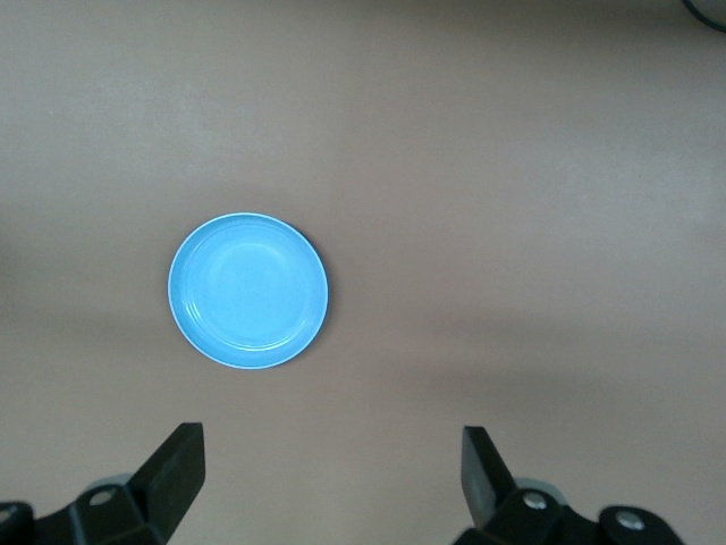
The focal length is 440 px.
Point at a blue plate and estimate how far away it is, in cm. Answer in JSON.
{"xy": [247, 283], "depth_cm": 56.0}
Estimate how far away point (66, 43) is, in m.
0.520
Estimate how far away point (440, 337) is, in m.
0.582
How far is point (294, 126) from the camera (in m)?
0.539
